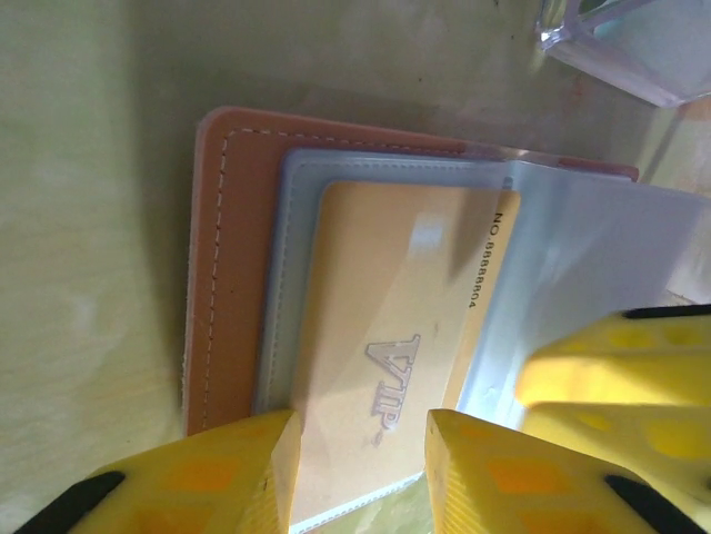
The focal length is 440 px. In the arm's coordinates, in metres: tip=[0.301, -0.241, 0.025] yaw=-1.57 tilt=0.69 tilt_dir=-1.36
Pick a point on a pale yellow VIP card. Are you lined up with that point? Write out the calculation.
Pale yellow VIP card: at (379, 323)
Where the gripper would land if lowered straight down: (350, 394)
Offset right in the picture ≈ 0.007 m
Offset up in the picture ≈ 0.017 m
Picture right, in the arm's axes = (cos(yaw), sin(yaw)) = (cos(-1.57), sin(-1.57)) = (0.001, -1.000)
Picture up, in the arm's axes = (-sin(yaw), cos(yaw)) = (1.000, 0.001)
Move = offset right × picture right + offset up × picture up = 0.007 × (0.001, -1.000) + 0.017 × (1.000, 0.001) = (0.017, -0.007) m
New position = tip + move = (0.301, -0.241) + (0.017, -0.007) = (0.318, -0.248) m
Distance to move = √(0.017² + (-0.007)²) = 0.018 m
Lined up (within 0.02 m)? 0.018 < 0.02, so yes
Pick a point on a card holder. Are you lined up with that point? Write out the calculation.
Card holder: at (222, 278)
Where the gripper would land if lowered straight down: (350, 394)
Offset right in the picture ≈ -0.024 m
Offset up in the picture ≈ 0.034 m
Picture right, in the arm's axes = (cos(yaw), sin(yaw)) = (cos(-1.57), sin(-1.57)) = (0.001, -1.000)
Picture up, in the arm's axes = (-sin(yaw), cos(yaw)) = (1.000, 0.001)
Move = offset right × picture right + offset up × picture up = -0.024 × (0.001, -1.000) + 0.034 × (1.000, 0.001) = (0.034, 0.024) m
New position = tip + move = (0.301, -0.241) + (0.034, 0.024) = (0.335, -0.217) m
Distance to move = √(0.034² + 0.024²) = 0.042 m
Lined up (within 0.02 m)? 0.042 ≥ 0.02, so no
